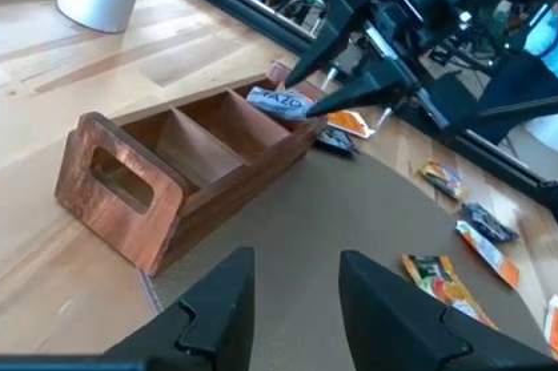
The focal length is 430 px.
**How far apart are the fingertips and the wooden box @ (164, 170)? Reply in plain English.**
From the fingertips, the distance to the wooden box @ (164, 170) comes to 0.124 m.

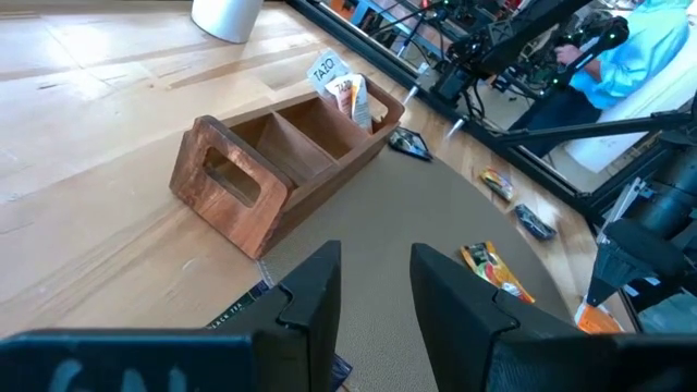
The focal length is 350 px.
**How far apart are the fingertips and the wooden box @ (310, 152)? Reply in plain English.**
From the fingertips, the distance to the wooden box @ (310, 152) comes to 0.178 m.

